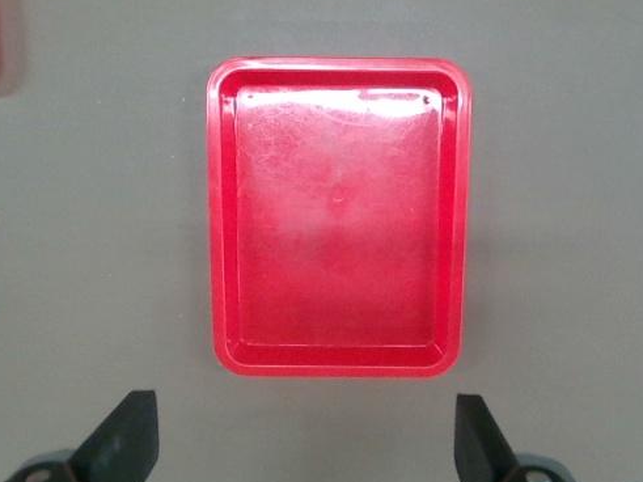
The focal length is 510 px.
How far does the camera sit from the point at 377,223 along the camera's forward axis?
54.8 cm

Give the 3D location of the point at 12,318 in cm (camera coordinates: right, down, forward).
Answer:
(-34.9, 8.8, 59.0)

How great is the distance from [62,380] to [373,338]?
1.188ft

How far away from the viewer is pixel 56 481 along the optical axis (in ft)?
0.363

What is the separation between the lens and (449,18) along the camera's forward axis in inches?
19.96

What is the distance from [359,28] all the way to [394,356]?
353 mm

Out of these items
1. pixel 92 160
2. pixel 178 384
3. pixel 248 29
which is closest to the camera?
pixel 248 29

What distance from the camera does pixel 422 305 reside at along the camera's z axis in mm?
562

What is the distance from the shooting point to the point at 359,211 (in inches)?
21.51

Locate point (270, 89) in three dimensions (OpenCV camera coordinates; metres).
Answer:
(-0.053, -0.158, 0.527)

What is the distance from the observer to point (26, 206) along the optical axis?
56.6 cm

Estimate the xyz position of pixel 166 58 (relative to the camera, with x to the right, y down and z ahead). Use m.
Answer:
(-0.161, -0.192, 0.529)

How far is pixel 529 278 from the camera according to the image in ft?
1.808

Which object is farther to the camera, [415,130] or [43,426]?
[43,426]

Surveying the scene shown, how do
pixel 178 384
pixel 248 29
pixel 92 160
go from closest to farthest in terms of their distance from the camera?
pixel 248 29 < pixel 92 160 < pixel 178 384

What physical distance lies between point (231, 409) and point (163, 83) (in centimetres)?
37.1

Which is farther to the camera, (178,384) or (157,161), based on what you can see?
(178,384)

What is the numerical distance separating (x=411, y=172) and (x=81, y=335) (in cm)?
41.4

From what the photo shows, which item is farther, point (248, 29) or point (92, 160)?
point (92, 160)

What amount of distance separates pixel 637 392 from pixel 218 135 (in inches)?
21.54

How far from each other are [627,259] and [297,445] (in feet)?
1.408

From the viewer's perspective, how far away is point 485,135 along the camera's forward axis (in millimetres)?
526

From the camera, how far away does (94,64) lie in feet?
1.753
